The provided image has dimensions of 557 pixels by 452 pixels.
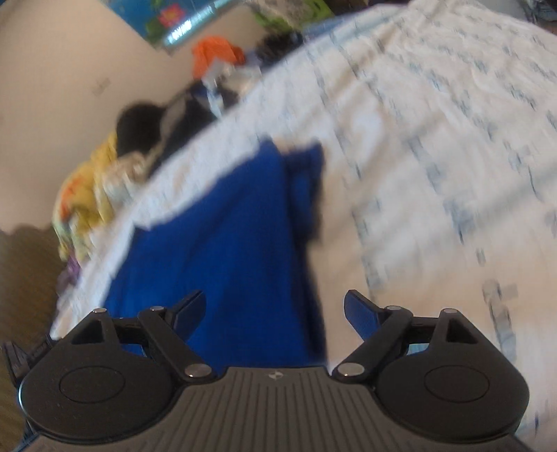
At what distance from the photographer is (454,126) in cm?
16.7

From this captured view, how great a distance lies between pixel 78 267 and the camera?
0.889 metres

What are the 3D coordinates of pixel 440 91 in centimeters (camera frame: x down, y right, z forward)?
(-14.5, 16.5, 19.4)

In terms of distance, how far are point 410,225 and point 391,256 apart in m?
0.025

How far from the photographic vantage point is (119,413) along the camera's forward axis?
3.6 cm

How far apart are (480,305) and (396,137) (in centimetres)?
16.0

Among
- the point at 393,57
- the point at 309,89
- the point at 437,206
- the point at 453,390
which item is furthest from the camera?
the point at 309,89

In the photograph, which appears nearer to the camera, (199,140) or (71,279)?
(199,140)

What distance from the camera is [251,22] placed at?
66.59 inches

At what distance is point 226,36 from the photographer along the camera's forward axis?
1699 mm

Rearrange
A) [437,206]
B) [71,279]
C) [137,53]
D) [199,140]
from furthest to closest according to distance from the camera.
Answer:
[137,53]
[71,279]
[199,140]
[437,206]

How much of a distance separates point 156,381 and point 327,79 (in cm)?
42.7

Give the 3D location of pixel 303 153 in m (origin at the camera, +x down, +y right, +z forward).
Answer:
(-0.087, 0.028, 0.267)

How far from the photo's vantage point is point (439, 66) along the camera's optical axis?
0.699 feet

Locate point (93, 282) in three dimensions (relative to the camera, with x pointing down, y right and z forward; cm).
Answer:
(13.2, -51.4, 59.1)

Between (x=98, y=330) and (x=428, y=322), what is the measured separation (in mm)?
119

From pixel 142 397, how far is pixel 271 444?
0.029 metres

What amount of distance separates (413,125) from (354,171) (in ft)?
0.240

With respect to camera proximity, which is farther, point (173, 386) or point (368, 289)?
point (368, 289)

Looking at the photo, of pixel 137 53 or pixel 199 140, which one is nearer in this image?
pixel 199 140

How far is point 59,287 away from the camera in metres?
0.927

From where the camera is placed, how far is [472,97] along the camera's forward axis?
164 mm

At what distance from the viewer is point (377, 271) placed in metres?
0.157
